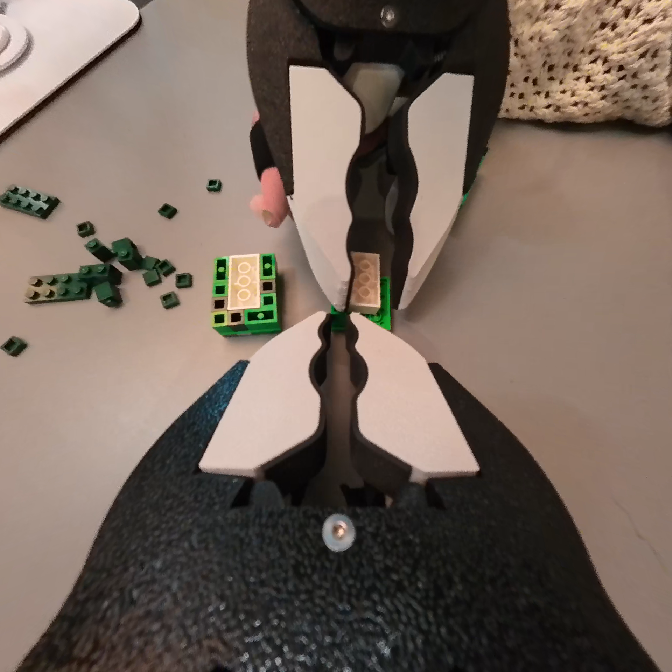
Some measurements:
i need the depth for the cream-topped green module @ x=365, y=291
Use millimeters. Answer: 145 mm
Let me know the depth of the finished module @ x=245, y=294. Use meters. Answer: 0.144 m
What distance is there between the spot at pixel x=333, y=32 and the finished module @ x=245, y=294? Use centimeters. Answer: 10.8 cm
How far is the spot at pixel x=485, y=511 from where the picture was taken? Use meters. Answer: 0.057 m
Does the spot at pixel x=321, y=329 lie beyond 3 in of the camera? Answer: yes
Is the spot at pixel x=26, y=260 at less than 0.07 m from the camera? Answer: no
